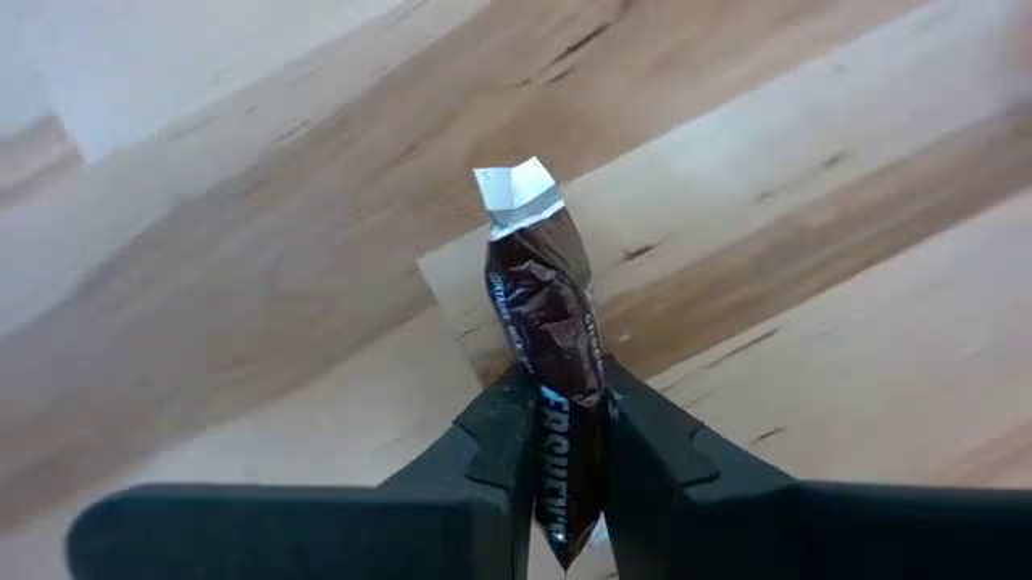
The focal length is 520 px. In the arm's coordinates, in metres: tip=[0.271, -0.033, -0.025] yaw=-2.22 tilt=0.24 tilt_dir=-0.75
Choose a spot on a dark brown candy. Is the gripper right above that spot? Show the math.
Dark brown candy: pixel (549, 345)
Going straight down, the gripper lands at: (567, 385)
Offset right in the image ≈ -0.006 m
Offset up in the image ≈ 0.013 m
Image right, in the arm's axes = (cos(yaw), sin(yaw)) = (cos(-2.22), sin(-2.22)) = (-0.605, -0.797)
Image up, in the arm's axes = (-sin(yaw), cos(yaw)) = (0.797, -0.605)
Move = offset right × image right + offset up × image up = -0.006 × (-0.605, -0.797) + 0.013 × (0.797, -0.605) = (0.014, -0.003) m
New position = tip + move = (0.271, -0.033) + (0.014, -0.003) = (0.285, -0.036) m
Length of the move = √(0.014² + (-0.003)²) = 0.014 m
Lined up (within 0.02 m)? 0.014 < 0.02, so yes
